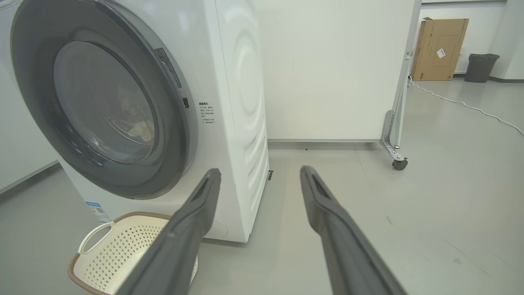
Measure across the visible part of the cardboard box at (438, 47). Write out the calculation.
Real size: about 62.9 cm
Edge pixels: (432, 80), (445, 19)
Apparent size = sqrt((445 - 432)^2 + (80 - 19)^2) = 62 px
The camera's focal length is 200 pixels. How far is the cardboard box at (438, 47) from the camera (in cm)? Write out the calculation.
Distance = focal length * real size / apparent size = 200 * 62.9 / 62 = 202.9 cm
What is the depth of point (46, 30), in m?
0.388
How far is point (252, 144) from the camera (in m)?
0.653
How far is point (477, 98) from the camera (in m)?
1.706
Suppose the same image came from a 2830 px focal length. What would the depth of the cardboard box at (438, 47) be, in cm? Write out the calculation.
Distance = focal length * real size / apparent size = 2830 * 62.9 / 62 = 2871.1 cm
